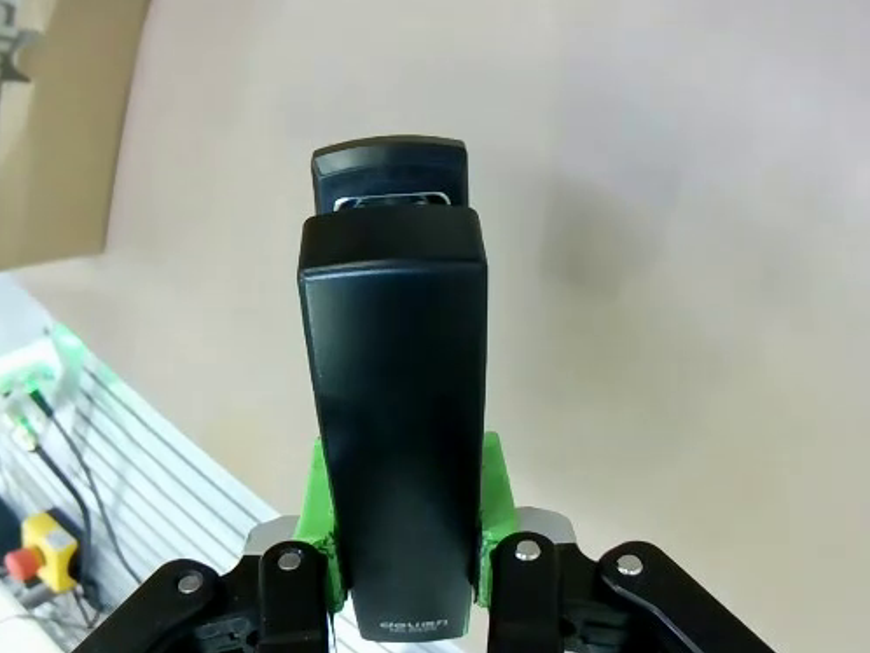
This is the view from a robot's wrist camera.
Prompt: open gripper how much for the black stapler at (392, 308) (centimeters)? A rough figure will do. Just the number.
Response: 3

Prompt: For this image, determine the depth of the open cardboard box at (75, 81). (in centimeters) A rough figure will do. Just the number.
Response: 30

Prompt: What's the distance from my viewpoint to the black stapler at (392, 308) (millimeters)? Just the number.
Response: 96

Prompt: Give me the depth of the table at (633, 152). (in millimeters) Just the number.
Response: 220

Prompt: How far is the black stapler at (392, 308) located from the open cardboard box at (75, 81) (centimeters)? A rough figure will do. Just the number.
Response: 29

